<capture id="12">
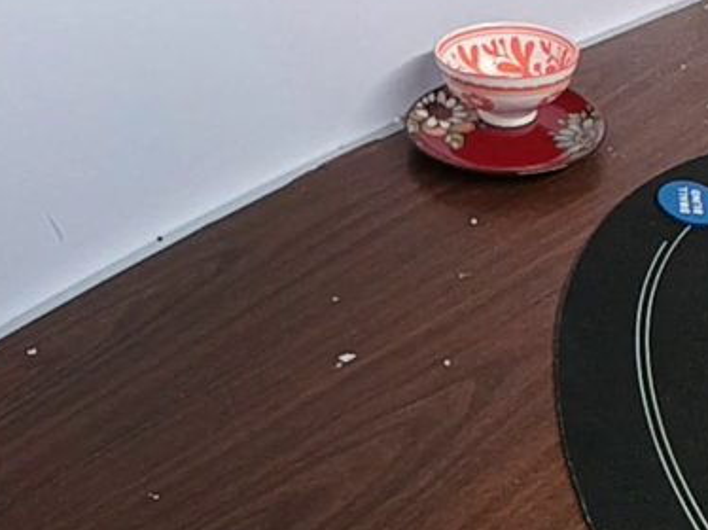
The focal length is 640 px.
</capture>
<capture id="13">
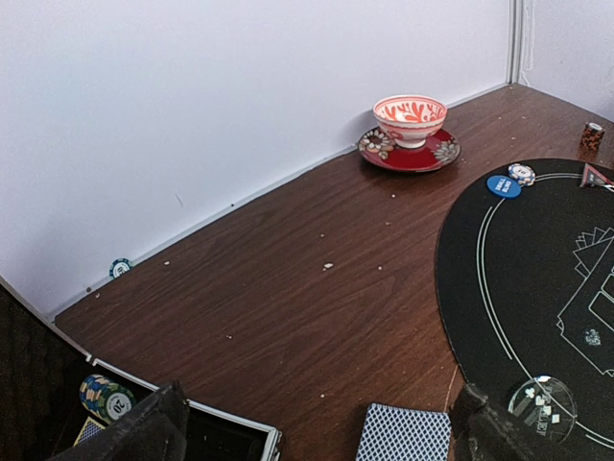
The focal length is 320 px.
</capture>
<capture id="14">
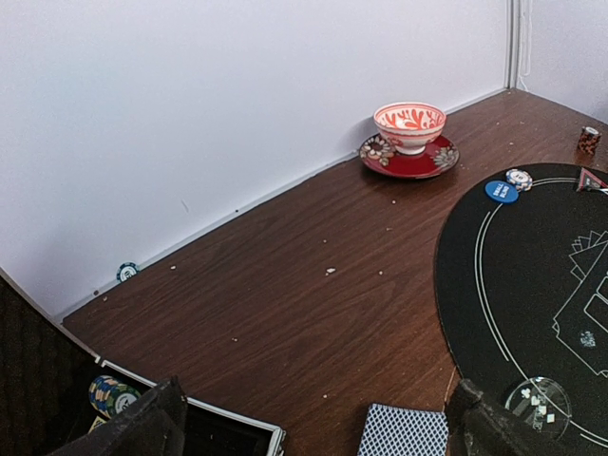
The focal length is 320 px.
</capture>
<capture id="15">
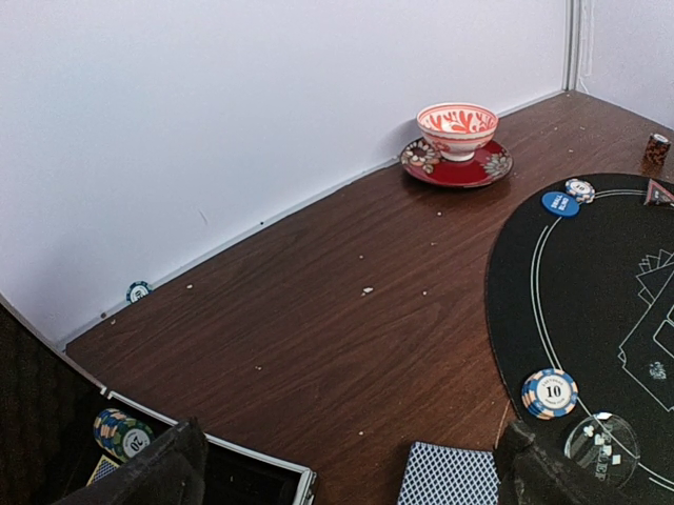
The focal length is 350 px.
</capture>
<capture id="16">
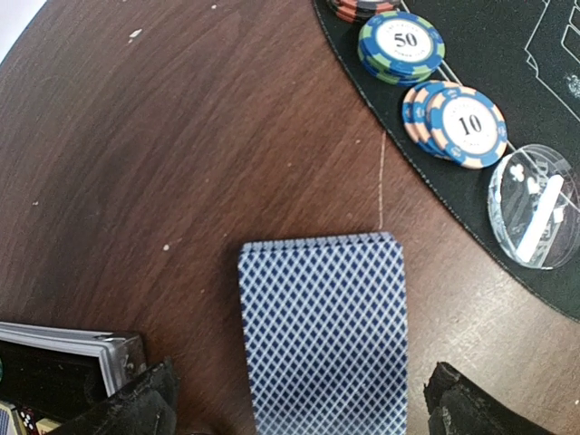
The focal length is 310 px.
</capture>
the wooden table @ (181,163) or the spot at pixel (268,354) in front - the spot at pixel (268,354)
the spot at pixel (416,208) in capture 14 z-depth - 40.1 centimeters
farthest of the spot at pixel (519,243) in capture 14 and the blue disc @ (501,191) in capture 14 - the blue disc @ (501,191) in capture 14
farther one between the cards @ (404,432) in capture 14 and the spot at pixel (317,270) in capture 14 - the spot at pixel (317,270) in capture 14
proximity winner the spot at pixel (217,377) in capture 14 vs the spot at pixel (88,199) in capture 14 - the spot at pixel (217,377) in capture 14
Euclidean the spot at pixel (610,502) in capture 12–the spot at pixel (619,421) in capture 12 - 4.6 centimeters
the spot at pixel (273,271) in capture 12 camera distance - 41.1 centimeters
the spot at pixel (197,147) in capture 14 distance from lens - 40.5 centimeters
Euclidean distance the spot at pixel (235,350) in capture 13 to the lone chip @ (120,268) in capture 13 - 24.2 centimeters
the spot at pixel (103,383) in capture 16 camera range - 10.1 centimeters
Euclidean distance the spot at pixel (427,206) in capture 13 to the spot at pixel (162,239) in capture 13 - 36.7 centimeters
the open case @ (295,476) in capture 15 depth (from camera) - 19.8 centimeters
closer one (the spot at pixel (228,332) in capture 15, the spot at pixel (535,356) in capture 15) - the spot at pixel (535,356) in capture 15
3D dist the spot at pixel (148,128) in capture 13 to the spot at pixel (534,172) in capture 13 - 53.9 centimeters
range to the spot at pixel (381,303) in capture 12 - 37.5 centimeters
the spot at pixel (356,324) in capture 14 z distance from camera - 29.7 centimeters
